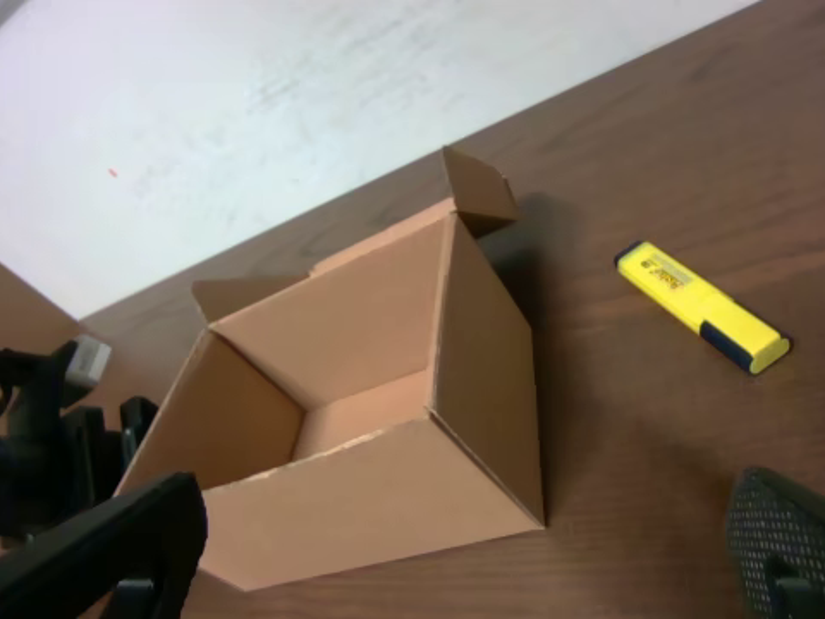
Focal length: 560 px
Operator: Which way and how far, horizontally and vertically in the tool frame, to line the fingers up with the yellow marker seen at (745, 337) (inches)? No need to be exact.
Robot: Go 5 inches to the right and 2 inches down.
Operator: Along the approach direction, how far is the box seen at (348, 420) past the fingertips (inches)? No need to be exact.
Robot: Around 10 inches to go.
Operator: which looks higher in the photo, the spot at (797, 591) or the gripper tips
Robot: The gripper tips are higher in the photo.
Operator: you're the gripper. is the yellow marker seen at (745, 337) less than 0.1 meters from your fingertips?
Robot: no
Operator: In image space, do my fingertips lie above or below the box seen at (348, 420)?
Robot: In the shot, the fingertips are below the box seen at (348, 420).
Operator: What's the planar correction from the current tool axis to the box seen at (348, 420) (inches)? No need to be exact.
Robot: The alignment correction needed for the box seen at (348, 420) in the gripper frame is 3 inches to the left and 6 inches down.
